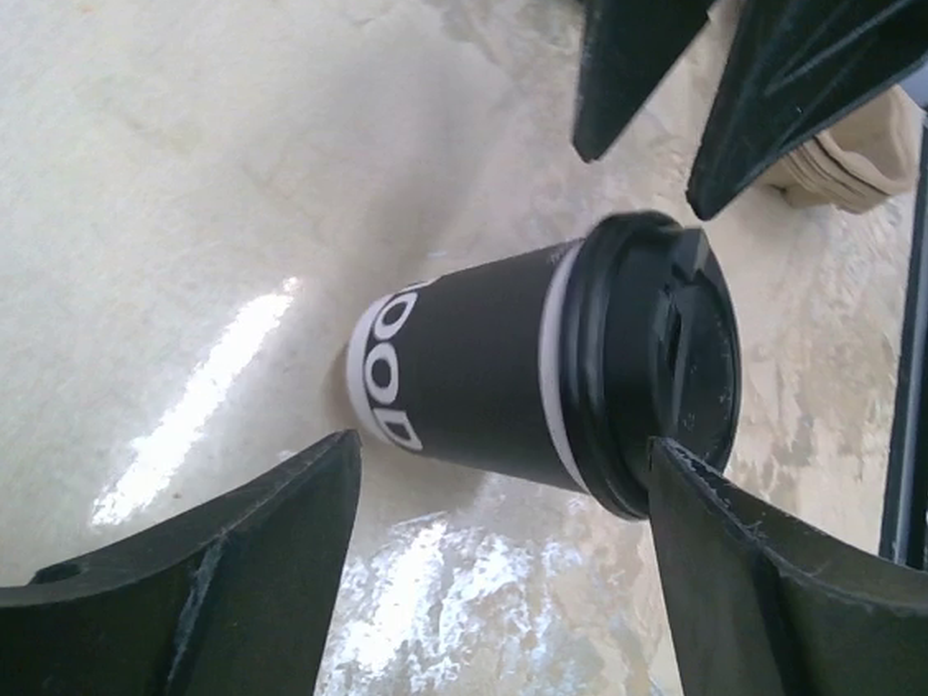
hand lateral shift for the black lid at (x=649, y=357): right by 3.5 centimetres
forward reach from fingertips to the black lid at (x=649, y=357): 2.0 centimetres
